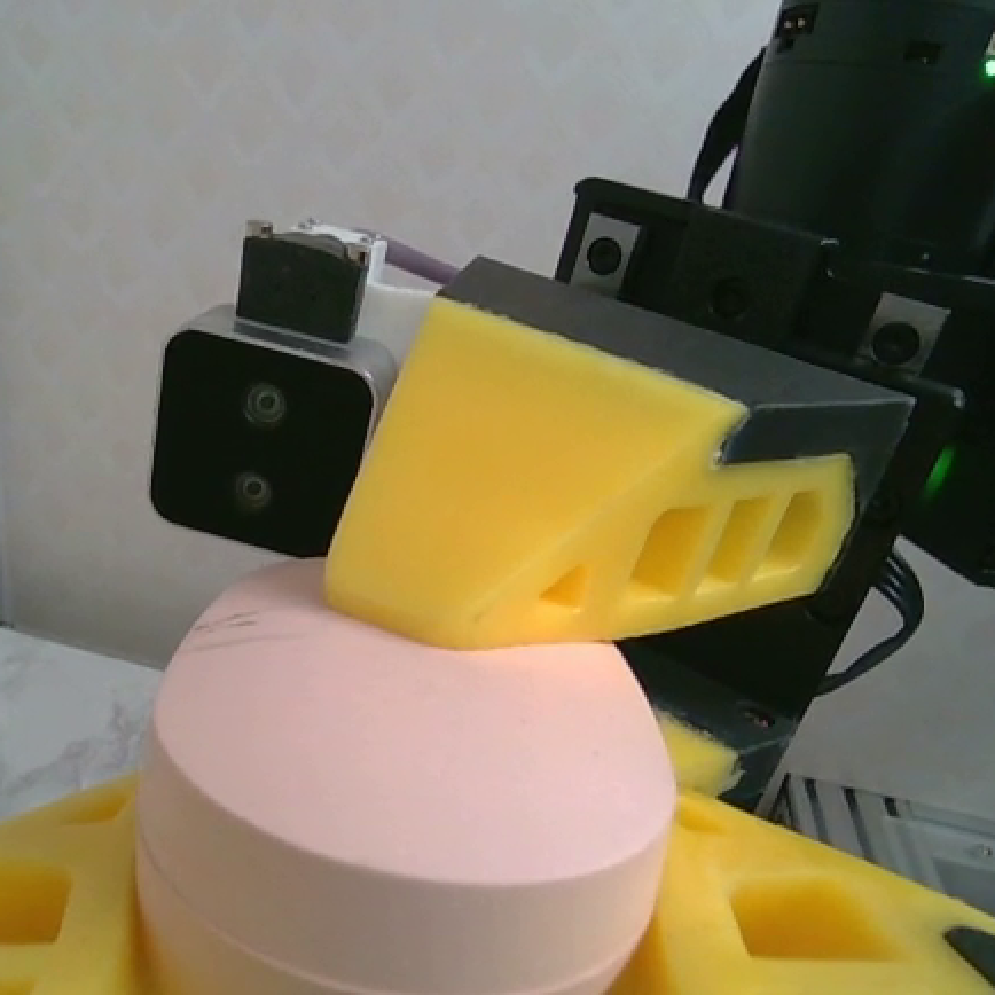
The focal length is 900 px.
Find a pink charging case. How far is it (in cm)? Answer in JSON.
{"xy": [404, 837], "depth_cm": 5.6}
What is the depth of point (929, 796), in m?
0.686
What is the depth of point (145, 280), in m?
0.685
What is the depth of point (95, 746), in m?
0.644
